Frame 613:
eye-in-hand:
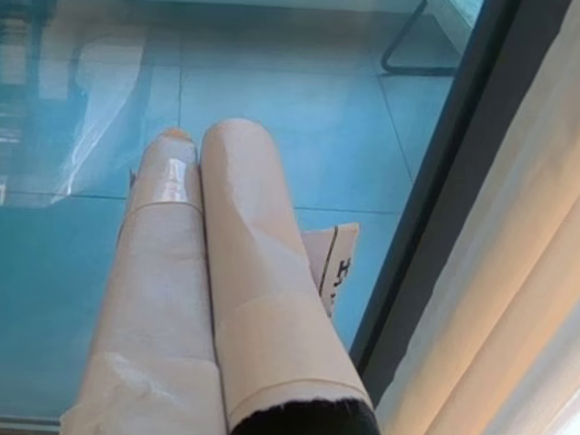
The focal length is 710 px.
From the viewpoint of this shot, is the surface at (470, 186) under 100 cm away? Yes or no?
Yes.

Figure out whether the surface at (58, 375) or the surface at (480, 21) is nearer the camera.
The nearer one is the surface at (480, 21).

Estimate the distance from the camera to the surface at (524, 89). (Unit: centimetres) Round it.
Approximately 71 cm.

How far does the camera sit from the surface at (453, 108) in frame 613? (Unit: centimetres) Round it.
The camera is 77 cm from the surface at (453, 108) in frame 613.

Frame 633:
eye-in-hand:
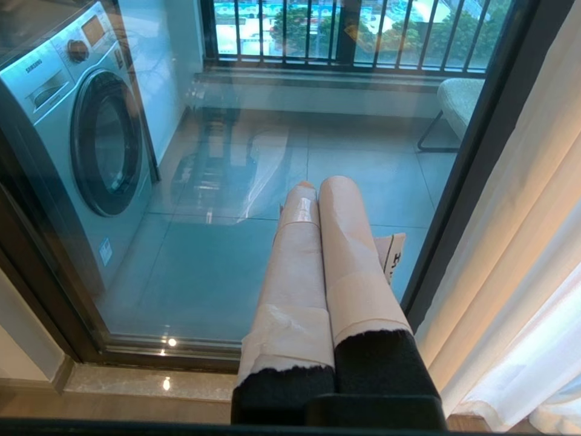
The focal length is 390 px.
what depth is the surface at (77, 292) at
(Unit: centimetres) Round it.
105 cm from the camera.

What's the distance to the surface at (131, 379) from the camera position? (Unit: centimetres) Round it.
119 cm, roughly.

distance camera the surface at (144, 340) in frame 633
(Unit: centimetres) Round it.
Somewhere near 116 cm.

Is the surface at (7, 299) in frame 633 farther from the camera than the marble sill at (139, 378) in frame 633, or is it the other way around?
That's the marble sill at (139, 378) in frame 633.

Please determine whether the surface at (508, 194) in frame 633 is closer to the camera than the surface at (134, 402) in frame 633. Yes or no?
Yes.

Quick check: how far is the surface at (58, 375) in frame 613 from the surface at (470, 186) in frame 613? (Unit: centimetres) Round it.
Somewhere around 67 cm.

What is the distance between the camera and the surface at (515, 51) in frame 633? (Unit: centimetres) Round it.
That's 57 cm.

